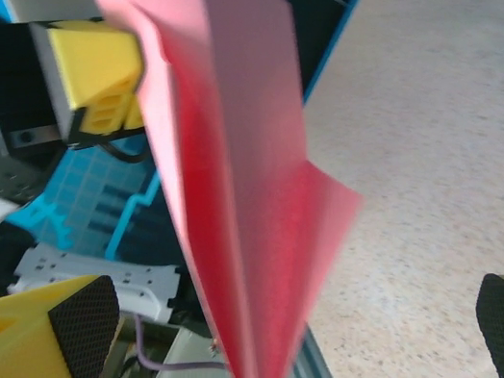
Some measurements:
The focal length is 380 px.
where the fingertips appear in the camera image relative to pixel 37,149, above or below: below
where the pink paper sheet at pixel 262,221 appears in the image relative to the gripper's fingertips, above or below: above
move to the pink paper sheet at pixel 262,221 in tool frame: left 0.5 inches, down 0.8 inches, forward 2.2 inches
